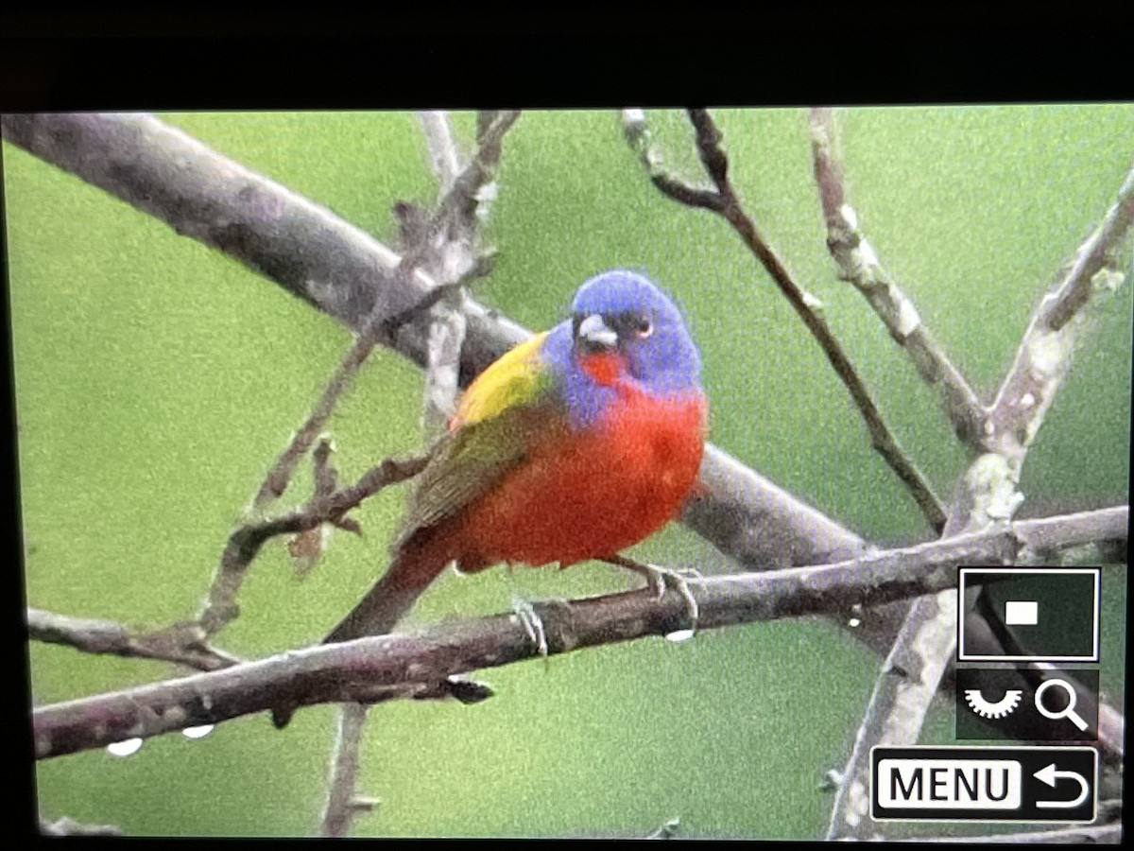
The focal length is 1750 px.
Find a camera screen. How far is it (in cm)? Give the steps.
Pixel: (572, 469)
Endpoints: (24, 469), (1127, 477)
Span in the image = sqrt((1127 - 24)^2 + (477 - 469)^2) = 1103 px
Physical span: about 6.3 cm
Depth = focal length * physical span / span in the image = 1750 * 6.3 / 1103 = 10.0 cm
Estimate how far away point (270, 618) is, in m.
0.101
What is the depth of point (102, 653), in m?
0.102
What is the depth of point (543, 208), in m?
0.098
